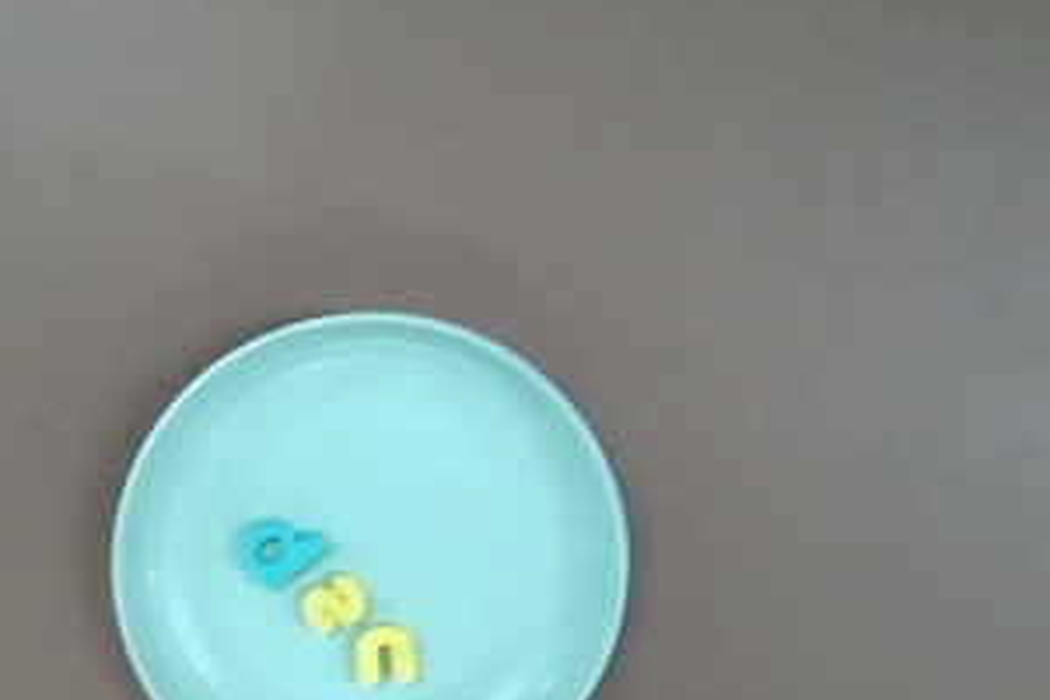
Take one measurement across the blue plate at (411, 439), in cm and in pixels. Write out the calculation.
True span ≈ 20.0 cm
Opposite edges: (113, 565), (628, 565)
Span in pixels = 628 − 113 = 515 px
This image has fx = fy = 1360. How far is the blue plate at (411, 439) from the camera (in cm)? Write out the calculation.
Depth = focal length × true span ÷ span in pixels = 1360 × 20.0 ÷ 515 = 52.8 cm
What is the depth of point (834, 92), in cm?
51.3
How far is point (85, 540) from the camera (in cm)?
55.0
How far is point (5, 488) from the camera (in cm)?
54.7
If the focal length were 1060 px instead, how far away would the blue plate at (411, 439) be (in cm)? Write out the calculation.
Depth = focal length × true span ÷ span in pixels = 1060 × 20.0 ÷ 515 = 41.2 cm
